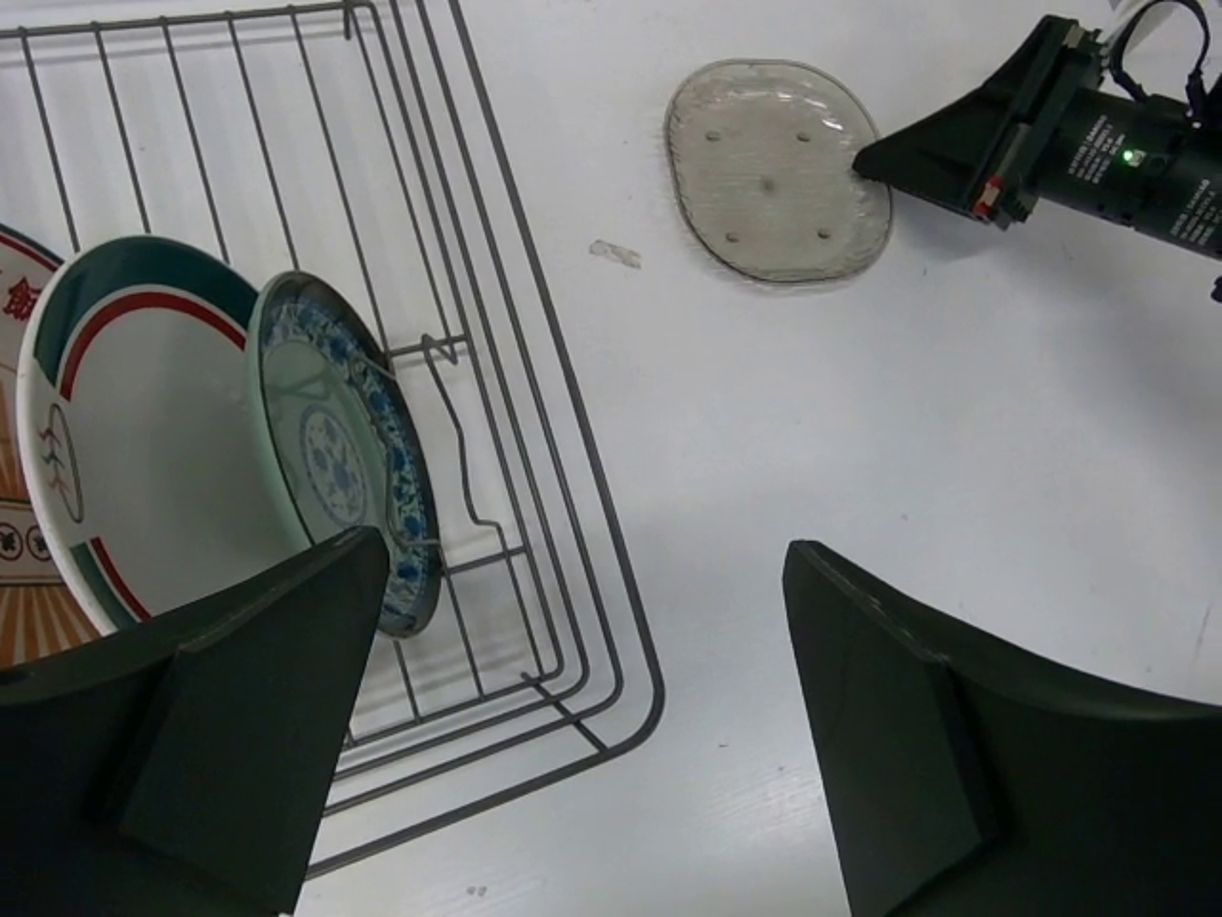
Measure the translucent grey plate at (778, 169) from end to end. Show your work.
True size ≈ 14.5 cm
Endpoints: (763, 60), (794, 282)
Size in pixels = √((794 − 763)² + (282 − 60)²) = 224 px
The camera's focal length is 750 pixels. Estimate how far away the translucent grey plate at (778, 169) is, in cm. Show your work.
Depth = focal length × true size ÷ size in pixels = 750 × 14.5 ÷ 224 = 48.5 cm
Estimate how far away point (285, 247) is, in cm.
38.3
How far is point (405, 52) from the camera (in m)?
0.417
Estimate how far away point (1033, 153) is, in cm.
39.2
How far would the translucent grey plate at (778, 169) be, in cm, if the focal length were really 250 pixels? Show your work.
Depth = focal length × true size ÷ size in pixels = 250 × 14.5 ÷ 224 = 16.2 cm
